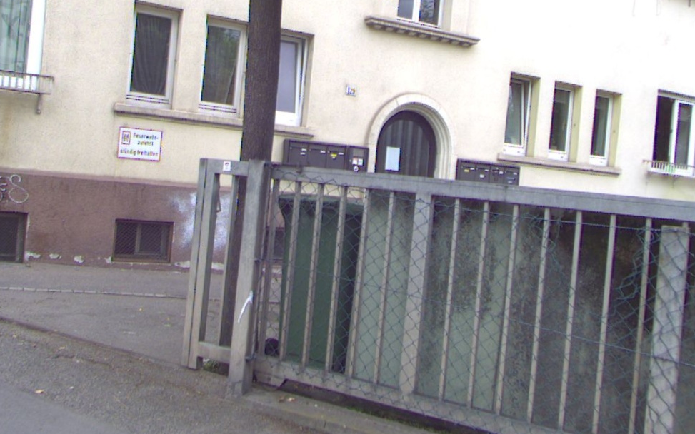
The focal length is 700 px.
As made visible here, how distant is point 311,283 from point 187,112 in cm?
252

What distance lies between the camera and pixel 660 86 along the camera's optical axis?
1181 centimetres

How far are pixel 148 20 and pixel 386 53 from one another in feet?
10.2

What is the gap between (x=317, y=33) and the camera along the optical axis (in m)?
8.77

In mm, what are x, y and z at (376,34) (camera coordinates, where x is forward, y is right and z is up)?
(9150, 365, 2305)

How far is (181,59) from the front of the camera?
7.97 metres

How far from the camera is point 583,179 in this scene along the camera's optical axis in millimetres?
11174

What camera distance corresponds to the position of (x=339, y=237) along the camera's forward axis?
13.1 feet

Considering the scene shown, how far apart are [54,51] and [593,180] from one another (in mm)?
8116

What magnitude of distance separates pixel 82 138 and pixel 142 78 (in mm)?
1015

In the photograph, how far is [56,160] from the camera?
740 cm

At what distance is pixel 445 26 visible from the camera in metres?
9.77

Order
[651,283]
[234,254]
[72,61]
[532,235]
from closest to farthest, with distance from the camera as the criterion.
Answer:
[651,283]
[532,235]
[234,254]
[72,61]

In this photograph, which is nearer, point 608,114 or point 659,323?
point 659,323

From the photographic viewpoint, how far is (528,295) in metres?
3.42

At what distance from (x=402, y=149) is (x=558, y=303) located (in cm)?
659

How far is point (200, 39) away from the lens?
8043 mm

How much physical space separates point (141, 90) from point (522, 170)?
5.64m

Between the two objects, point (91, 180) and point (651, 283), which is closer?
point (651, 283)

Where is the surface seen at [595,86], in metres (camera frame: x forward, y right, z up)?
(11.07, 3.82, 1.96)

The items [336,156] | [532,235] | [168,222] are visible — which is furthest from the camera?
[336,156]

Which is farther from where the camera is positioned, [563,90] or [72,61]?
[563,90]

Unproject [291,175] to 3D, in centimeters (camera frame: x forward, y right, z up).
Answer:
(378, -31, 21)
